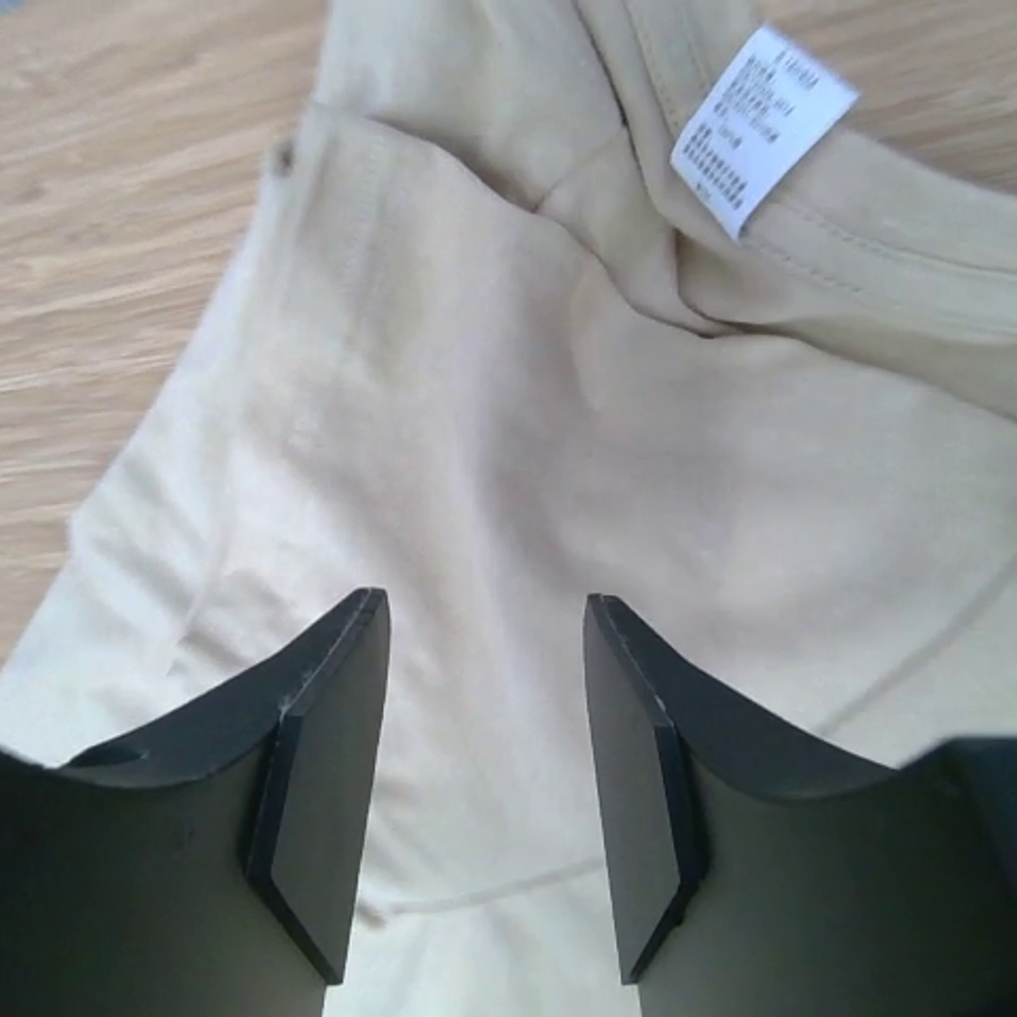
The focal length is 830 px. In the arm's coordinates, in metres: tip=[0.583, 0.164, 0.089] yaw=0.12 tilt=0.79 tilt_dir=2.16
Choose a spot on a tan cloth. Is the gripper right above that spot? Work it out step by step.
Tan cloth: pixel (486, 382)
Spot straight below the gripper: (586, 540)
Offset right in the image ≈ -0.027 m
Offset up in the image ≈ 0.037 m
Image right, in the arm's axes = (cos(yaw), sin(yaw)) = (cos(0.12), sin(0.12)) = (0.993, 0.120)
Image up, in the arm's axes = (-sin(yaw), cos(yaw)) = (-0.120, 0.993)
Move = offset right × image right + offset up × image up = -0.027 × (0.993, 0.120) + 0.037 × (-0.120, 0.993) = (-0.031, 0.034) m
Goal = tip + move = (0.583, 0.164) + (-0.031, 0.034) = (0.552, 0.198) m
Distance to move = √((-0.031)² + 0.034²) = 0.046 m
Lined up (within 0.02 m)? 0.046 ≥ 0.02, so no
